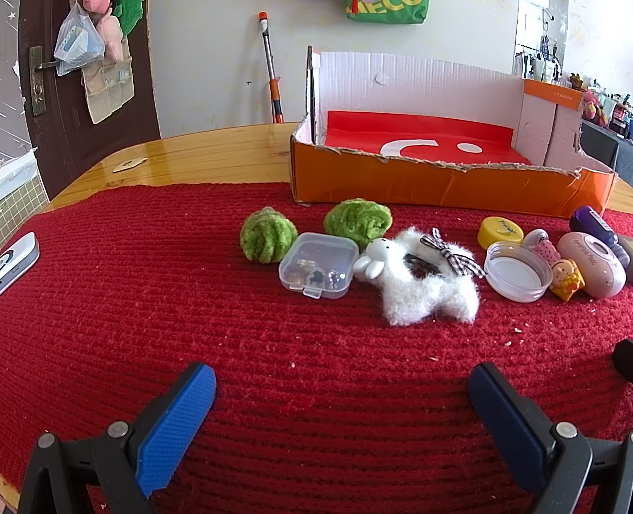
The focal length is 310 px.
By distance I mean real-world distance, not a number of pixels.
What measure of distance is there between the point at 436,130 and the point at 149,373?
0.40 metres

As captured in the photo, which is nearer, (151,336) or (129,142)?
(151,336)

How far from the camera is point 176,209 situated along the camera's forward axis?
8.89 inches

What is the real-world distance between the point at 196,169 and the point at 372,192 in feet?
0.68

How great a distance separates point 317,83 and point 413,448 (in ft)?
1.11

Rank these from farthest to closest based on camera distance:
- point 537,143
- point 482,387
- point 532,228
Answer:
1. point 537,143
2. point 532,228
3. point 482,387

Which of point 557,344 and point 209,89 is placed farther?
point 209,89

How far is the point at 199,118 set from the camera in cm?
132.1

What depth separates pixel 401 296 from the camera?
0.417 ft

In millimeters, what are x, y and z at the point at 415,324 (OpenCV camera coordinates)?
(43, 29, 126)

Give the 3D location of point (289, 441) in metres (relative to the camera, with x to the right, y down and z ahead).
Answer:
(-0.010, 0.062, 0.089)

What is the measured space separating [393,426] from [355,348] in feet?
0.12

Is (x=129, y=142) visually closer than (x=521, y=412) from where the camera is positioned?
No

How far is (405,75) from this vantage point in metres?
0.32

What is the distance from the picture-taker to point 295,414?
0.319ft

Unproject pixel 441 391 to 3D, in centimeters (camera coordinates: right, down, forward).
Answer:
(4.6, 5.0, 9.9)

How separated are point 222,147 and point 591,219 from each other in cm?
40.3

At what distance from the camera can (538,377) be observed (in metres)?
0.10

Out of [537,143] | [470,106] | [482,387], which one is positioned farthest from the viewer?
[470,106]

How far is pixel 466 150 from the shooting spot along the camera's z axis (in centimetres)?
32.2

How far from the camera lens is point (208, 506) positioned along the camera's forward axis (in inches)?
2.74

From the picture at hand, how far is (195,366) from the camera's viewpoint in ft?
0.32

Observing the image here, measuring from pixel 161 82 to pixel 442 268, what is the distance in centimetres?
160.5
